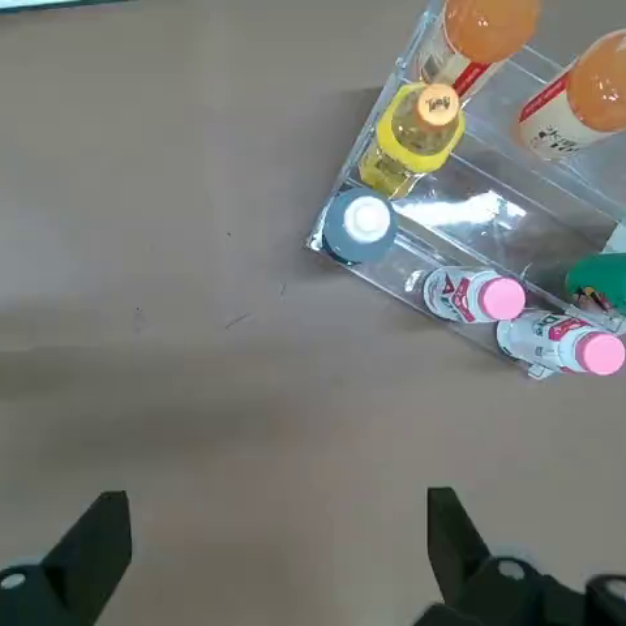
Before grasping, in my camera's picture, do I need to go up or down to point straight at the paler yellow bottle @ (x=420, y=127)? Tell me briefly.
Up, in the camera frame.

Give the end-effector-frame move to the small orange-brown cap, all three parts. Round it. Tell me briefly.
It's 9 centimetres right, 17 centimetres up and 20 centimetres forward.

left/right distance from the fingertips to the paler yellow bottle @ (x=420, y=127)
Round it. Tell me briefly.
Maybe 8 centimetres right.

If the end effector travels 10 centimetres straight along where it's pointed, does it stop short of the paler yellow bottle @ (x=420, y=127)?
Yes.

